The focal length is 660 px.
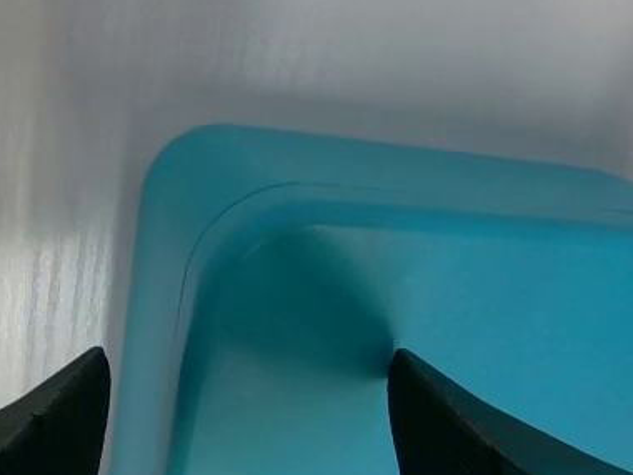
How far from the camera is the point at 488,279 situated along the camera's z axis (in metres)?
0.148

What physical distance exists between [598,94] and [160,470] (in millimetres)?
184

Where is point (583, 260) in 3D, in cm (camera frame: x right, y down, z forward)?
(6.2, 0.6, 15.7)

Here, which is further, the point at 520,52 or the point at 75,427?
the point at 520,52

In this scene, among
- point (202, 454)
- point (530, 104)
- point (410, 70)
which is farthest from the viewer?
point (530, 104)

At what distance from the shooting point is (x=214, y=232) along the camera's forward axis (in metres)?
0.126

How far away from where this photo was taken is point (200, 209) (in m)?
0.136

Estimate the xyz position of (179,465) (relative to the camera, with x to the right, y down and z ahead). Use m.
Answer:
(-0.030, 0.049, 0.136)

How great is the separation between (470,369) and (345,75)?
3.42 inches

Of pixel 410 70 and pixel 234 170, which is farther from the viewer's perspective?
pixel 410 70

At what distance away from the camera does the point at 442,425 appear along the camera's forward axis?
0.108m

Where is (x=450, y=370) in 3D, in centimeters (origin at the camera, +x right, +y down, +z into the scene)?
(3.2, 3.2, 15.6)

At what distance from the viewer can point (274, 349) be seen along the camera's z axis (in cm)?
13.3

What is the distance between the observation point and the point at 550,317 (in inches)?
6.36

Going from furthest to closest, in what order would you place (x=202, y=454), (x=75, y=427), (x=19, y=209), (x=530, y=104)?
1. (x=530, y=104)
2. (x=19, y=209)
3. (x=202, y=454)
4. (x=75, y=427)

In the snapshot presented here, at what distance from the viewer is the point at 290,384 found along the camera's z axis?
13.8cm

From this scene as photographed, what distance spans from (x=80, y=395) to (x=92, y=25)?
0.292 feet

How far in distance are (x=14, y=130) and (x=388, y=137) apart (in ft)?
0.346

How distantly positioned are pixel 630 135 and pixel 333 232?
0.525 feet

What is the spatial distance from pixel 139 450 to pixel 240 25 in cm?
11.2

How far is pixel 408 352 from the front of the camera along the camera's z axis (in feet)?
0.464

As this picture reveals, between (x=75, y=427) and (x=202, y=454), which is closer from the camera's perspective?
(x=75, y=427)

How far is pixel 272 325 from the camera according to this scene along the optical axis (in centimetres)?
13.1
